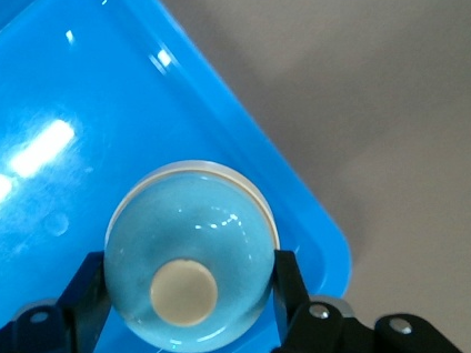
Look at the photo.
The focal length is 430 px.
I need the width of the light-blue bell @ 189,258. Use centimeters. 5 cm
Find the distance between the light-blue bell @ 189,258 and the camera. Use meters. 0.13 m
